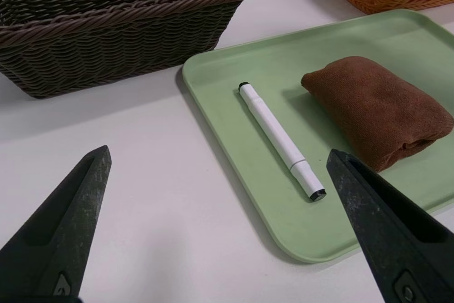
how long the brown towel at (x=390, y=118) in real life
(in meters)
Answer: 0.116
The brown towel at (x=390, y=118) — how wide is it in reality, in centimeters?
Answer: 7.2
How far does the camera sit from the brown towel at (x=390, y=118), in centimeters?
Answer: 25.8
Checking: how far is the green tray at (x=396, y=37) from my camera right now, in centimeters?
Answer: 40.7
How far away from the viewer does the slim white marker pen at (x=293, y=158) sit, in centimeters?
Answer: 27.1
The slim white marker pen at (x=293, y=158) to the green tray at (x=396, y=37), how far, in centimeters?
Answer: 29.3
